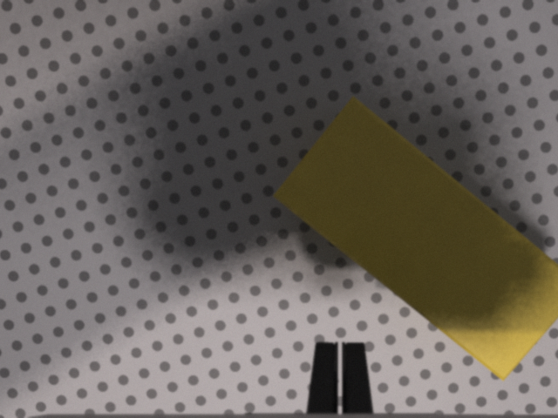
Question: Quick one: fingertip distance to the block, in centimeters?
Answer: around 5.1 centimeters

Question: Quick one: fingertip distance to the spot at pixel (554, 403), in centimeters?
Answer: around 11.1 centimeters

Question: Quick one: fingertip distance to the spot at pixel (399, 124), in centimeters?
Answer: around 9.9 centimeters

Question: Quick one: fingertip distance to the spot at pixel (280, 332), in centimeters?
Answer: around 6.6 centimeters

